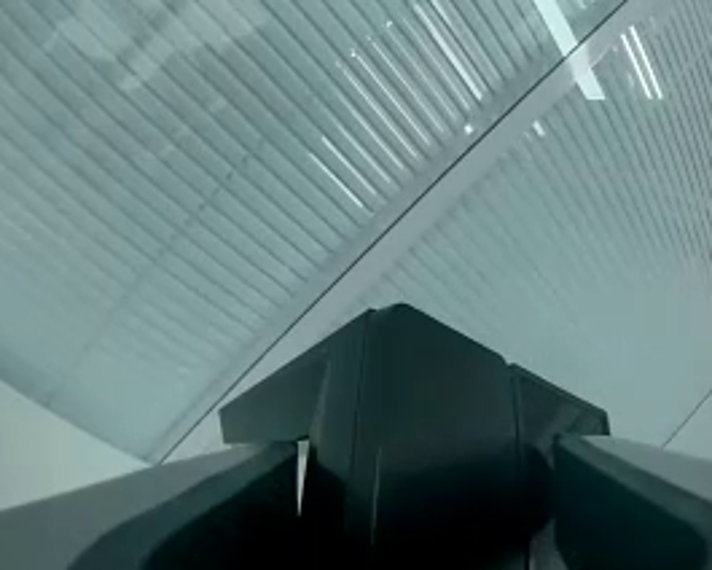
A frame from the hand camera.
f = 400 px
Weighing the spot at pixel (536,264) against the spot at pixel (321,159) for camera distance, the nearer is the spot at pixel (321,159).
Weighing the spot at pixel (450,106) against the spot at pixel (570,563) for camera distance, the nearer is the spot at pixel (570,563).
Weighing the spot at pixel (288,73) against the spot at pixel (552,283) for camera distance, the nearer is the spot at pixel (288,73).
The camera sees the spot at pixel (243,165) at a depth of 416 mm.
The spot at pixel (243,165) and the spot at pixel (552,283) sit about 474 mm from each other.
